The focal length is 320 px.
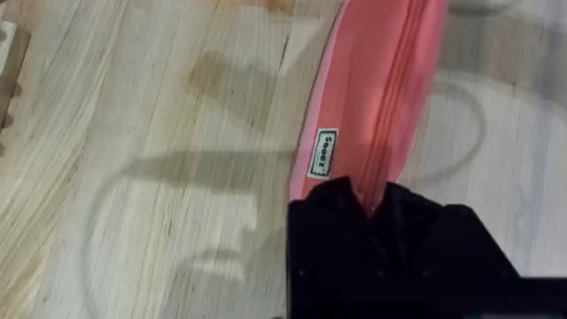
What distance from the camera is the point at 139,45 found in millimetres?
268

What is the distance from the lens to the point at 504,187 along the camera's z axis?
0.282 meters

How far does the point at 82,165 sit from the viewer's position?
0.834ft

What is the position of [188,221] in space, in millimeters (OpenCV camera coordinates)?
(-74, 47, 257)

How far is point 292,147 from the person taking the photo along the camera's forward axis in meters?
0.270

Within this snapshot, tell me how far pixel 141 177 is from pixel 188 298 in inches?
3.99

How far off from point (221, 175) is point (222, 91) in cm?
7.0

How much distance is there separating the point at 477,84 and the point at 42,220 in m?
0.380

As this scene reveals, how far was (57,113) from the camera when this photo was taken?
0.842 ft

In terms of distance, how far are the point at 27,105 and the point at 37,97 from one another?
10 millimetres

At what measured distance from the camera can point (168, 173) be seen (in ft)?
0.850

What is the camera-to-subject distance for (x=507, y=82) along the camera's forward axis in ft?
0.961

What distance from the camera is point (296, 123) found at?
10.72 inches

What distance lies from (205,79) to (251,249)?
0.145 meters

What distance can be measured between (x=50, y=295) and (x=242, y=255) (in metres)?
0.146

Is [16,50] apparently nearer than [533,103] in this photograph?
Yes

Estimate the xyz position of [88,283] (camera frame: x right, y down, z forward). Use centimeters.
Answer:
(-14.7, 9.2, 24.6)

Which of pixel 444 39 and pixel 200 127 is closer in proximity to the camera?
pixel 200 127

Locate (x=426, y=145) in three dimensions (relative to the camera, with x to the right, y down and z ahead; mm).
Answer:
(126, -15, 280)

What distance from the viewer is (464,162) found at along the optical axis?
0.282m
